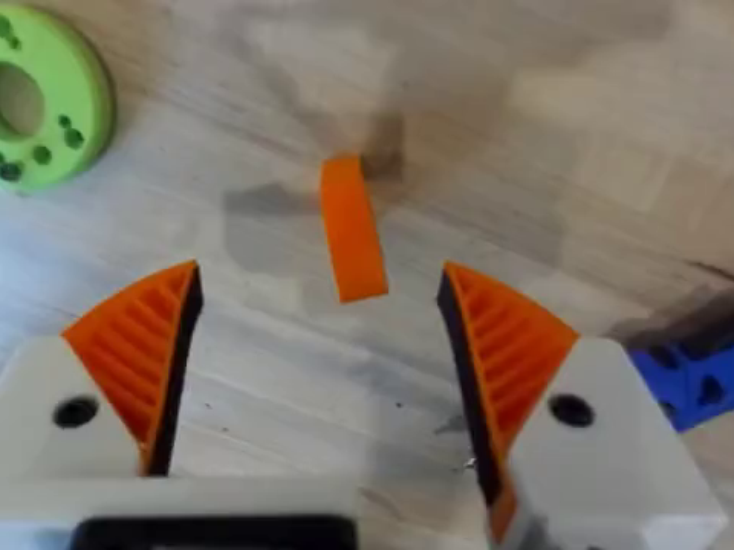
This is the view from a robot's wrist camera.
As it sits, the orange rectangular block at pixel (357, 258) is 91 mm tall.
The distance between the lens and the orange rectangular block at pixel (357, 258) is 218 mm.
